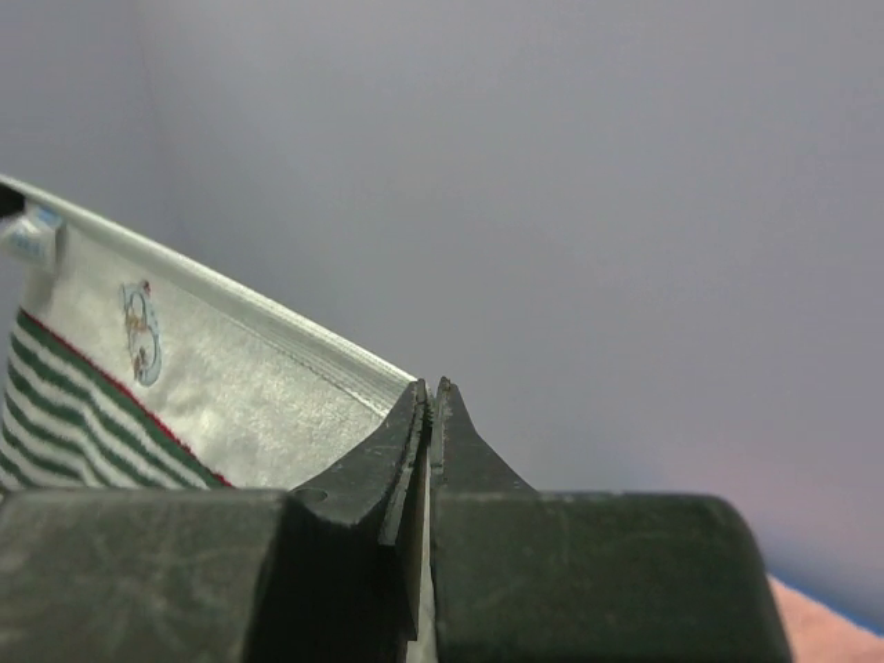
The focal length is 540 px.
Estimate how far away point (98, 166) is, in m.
0.745
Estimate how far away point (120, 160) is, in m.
0.770
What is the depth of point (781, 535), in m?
0.623
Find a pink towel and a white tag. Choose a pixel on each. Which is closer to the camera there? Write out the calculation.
Pink towel: pixel (821, 634), depth: about 57.9 cm
White tag: pixel (29, 235), depth: about 31.4 cm
Depths: 31.4 < 57.9
Answer: white tag
